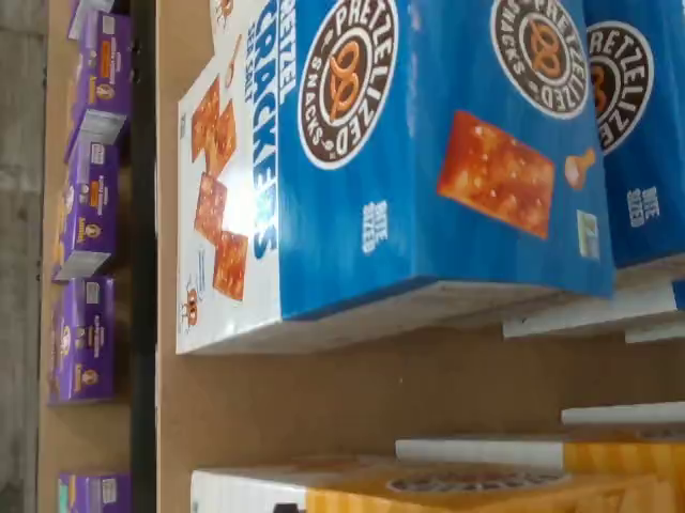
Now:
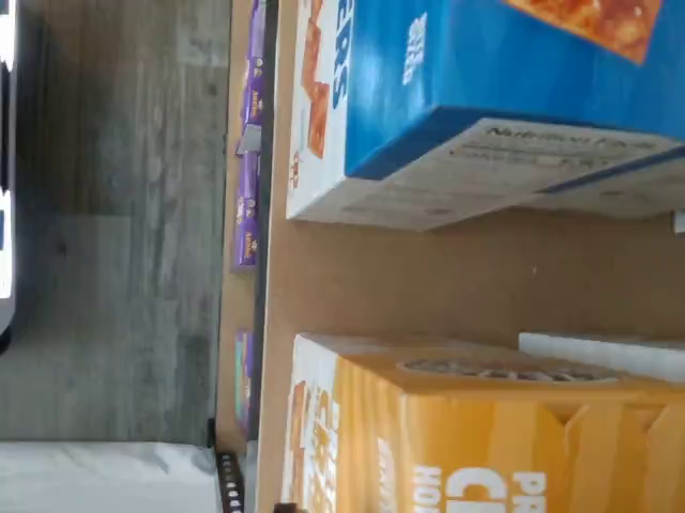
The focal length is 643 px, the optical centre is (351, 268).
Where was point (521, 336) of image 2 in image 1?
[399, 443]
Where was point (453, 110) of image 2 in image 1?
[425, 278]
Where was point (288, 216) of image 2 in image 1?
[179, 351]
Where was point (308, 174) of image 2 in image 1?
[213, 312]
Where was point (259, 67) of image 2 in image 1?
[85, 194]
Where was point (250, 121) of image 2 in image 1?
[77, 247]
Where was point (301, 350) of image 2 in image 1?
[209, 487]
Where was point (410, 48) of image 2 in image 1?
[367, 225]
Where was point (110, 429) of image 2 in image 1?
out of view
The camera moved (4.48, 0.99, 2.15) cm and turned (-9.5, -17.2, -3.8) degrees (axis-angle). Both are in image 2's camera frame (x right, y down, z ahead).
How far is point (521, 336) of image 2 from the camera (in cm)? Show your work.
In image 1: (399, 443)
Lens distortion: small
Corrected for the turn = (399, 443) rotated by (9.5, 17.2, 3.8) degrees = (590, 349)
Disparity in x = 590 - 521 = 69 px
Pixels from centre = 590 - 351 = 239 px
Depth = (focal length * move right - pixels from centre * move ahead) / disparity = (643 * 4.48 - 239 * 2.15) / 69 = (2880.64 - 513.85) / 69 = 2366.79 / 69 = 34.3 cm
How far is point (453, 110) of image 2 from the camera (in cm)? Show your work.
In image 1: (425, 278)
Lens distortion: small
Corrected for the turn = (425, 278) rotated by (9.5, 17.2, 3.8) degrees = (639, 178)
Disparity in x = 639 - 453 = 186 px
Pixels from centre = 639 - 351 = 288 px
Depth = (focal length * move right - pixels from centre * move ahead) / disparity = (643 * 4.48 - 288 * 2.15) / 186 = (2880.64 - 619.2) / 186 = 2261.44 / 186 = 12.2 cm
